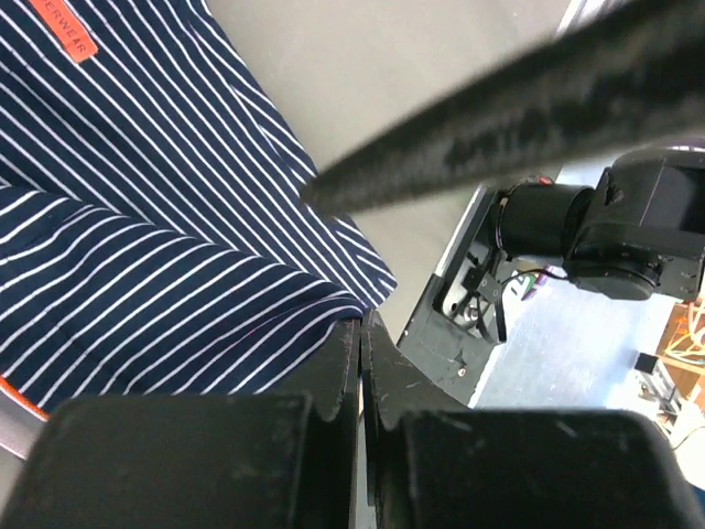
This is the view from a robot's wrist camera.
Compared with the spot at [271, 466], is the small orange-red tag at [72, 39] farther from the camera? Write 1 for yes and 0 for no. 1
